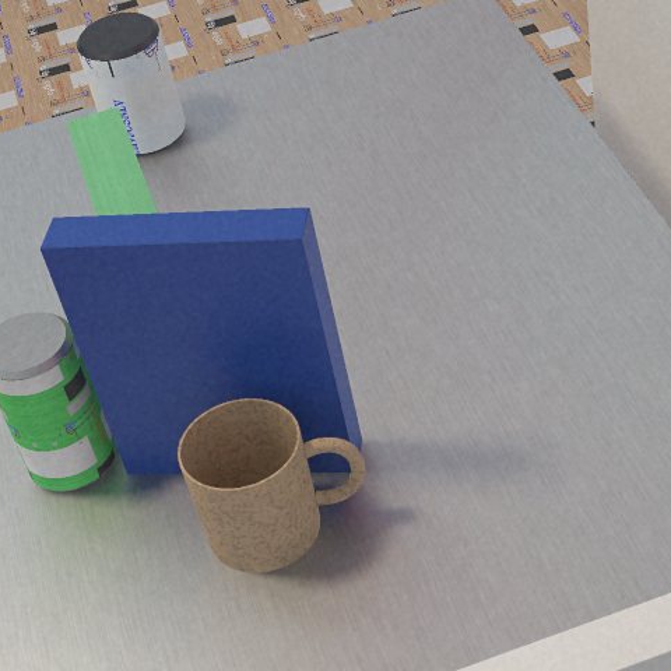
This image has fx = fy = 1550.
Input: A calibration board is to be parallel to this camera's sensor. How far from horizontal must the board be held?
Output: about 48 degrees
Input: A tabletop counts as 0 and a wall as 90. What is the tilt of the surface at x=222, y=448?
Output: about 89 degrees
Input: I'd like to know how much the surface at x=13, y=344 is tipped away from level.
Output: about 0 degrees
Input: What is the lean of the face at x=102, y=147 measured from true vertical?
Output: about 90 degrees
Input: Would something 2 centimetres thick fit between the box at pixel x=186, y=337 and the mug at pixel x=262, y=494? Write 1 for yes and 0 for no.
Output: 0
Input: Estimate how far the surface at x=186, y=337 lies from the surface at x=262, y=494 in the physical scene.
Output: about 12 centimetres
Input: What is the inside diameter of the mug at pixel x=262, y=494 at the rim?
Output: about 8 centimetres
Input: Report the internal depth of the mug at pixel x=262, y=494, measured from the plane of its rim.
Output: about 8 centimetres
